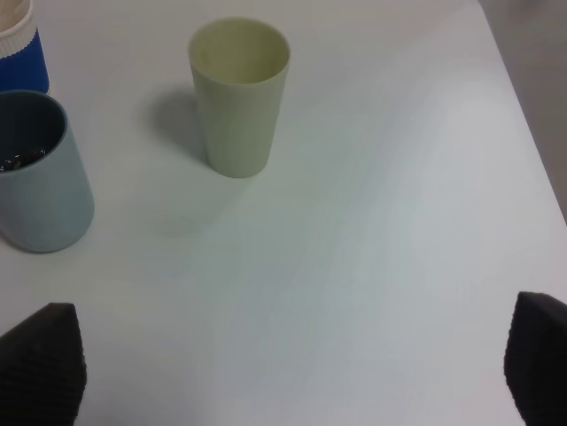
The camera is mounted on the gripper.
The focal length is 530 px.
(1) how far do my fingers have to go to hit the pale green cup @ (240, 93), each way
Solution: It's 0.031 m to the left, 0.014 m up and 0.259 m forward.
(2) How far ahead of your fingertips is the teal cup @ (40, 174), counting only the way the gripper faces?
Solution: Roughly 0.206 m.
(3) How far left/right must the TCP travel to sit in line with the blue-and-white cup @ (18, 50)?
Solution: For the blue-and-white cup @ (18, 50): 0.207 m to the left.
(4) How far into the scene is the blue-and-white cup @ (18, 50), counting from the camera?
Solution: 0.416 m or so.
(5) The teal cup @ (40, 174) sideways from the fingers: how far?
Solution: Maybe 0.147 m to the left.
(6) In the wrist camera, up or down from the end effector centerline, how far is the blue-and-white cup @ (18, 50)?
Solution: Moving 0.033 m up aligns it.
